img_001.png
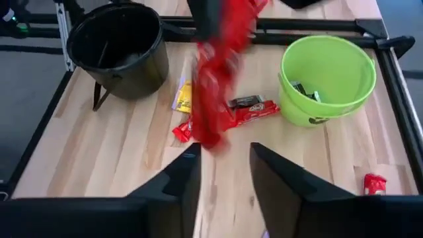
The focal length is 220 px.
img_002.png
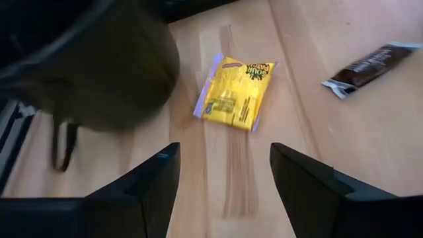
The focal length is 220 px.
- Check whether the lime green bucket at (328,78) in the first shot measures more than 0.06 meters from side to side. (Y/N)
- Y
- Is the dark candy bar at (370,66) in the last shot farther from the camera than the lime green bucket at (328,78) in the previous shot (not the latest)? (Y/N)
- N
